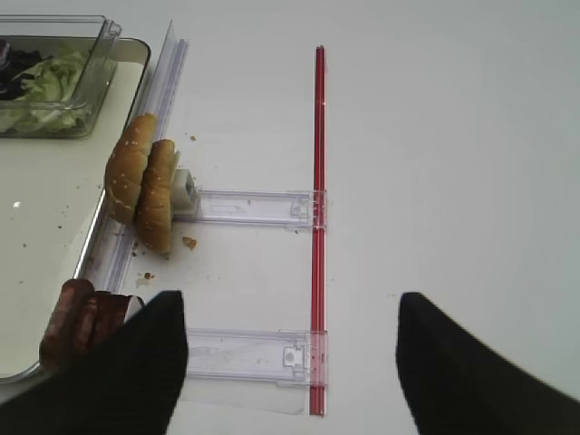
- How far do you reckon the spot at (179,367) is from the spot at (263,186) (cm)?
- 30.7 cm.
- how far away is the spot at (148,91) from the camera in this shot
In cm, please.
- 48.1 cm.
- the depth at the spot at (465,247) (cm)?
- 37.9 cm.
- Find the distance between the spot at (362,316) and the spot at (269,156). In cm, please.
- 17.9 cm.
